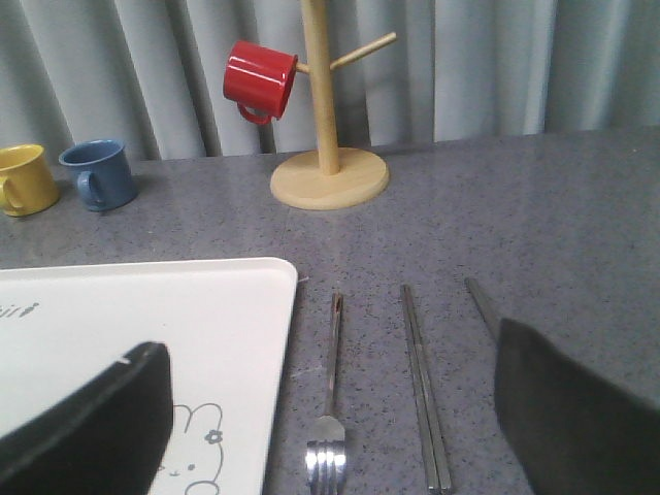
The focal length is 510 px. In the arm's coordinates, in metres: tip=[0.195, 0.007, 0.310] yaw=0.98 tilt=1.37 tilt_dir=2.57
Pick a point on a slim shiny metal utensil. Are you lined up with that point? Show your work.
Slim shiny metal utensil: at (436, 466)
Where the gripper would land if lowered vertically: below the picture
Error right in the picture ≈ 0.035 m
Error up in the picture ≈ 0.106 m
Picture right, in the arm's axes = (cos(yaw), sin(yaw)) = (cos(0.98), sin(0.98)) = (0.557, 0.830)
Picture up, in the arm's axes = (-sin(yaw), cos(yaw)) = (-0.830, 0.557)
Move = error right * picture right + error up * picture up = 0.035 * (0.557, 0.830) + 0.106 * (-0.830, 0.557) = (-0.068, 0.088) m
Target = tip + move = (0.195, 0.007) + (-0.068, 0.088) = (0.127, 0.095) m
Length of the move = sqrt((-0.068)^2 + 0.088^2) = 0.111 m
Lined up (within 0.02 m)? 0.111 >= 0.02, so no
